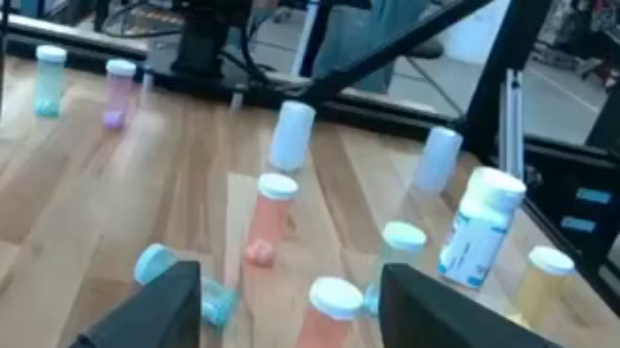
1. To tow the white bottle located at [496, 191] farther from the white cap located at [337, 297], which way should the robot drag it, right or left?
right
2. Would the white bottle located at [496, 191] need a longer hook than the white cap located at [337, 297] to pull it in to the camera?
yes
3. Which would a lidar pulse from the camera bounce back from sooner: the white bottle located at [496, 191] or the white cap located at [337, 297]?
the white cap
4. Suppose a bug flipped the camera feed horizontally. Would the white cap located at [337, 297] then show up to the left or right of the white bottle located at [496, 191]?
right
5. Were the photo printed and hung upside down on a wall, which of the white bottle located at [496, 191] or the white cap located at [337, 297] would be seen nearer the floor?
the white bottle
